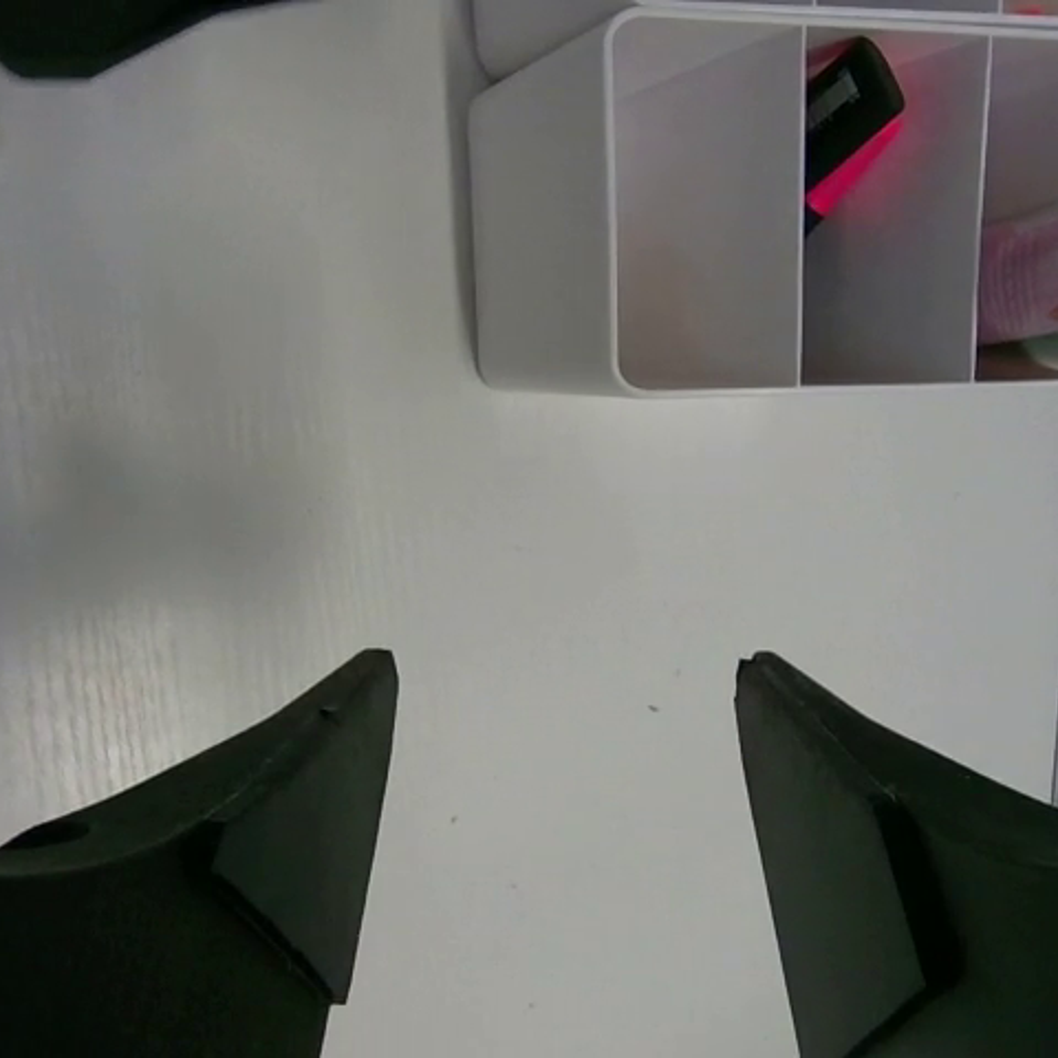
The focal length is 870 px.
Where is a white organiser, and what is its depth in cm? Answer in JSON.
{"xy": [649, 265], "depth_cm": 27.6}
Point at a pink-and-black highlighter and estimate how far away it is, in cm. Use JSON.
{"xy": [856, 93], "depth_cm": 22.8}
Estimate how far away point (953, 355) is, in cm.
25.0
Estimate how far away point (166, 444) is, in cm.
22.6
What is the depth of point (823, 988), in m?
0.099
